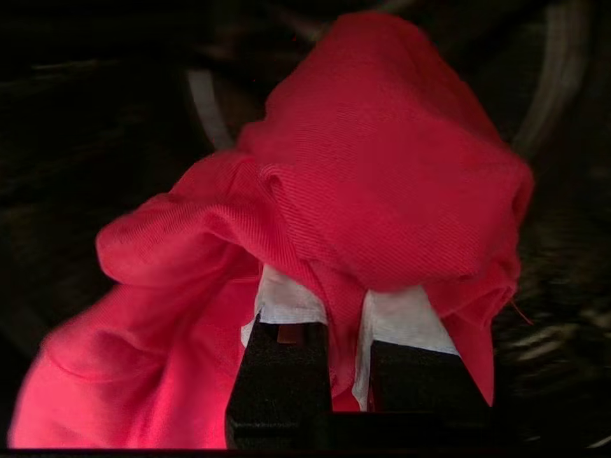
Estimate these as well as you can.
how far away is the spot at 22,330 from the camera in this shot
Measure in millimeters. 275 mm
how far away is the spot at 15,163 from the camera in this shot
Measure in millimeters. 304 mm
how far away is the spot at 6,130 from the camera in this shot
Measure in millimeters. 295 mm
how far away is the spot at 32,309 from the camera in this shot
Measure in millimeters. 289 mm
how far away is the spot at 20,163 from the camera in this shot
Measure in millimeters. 309 mm
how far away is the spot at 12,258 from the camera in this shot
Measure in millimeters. 291 mm
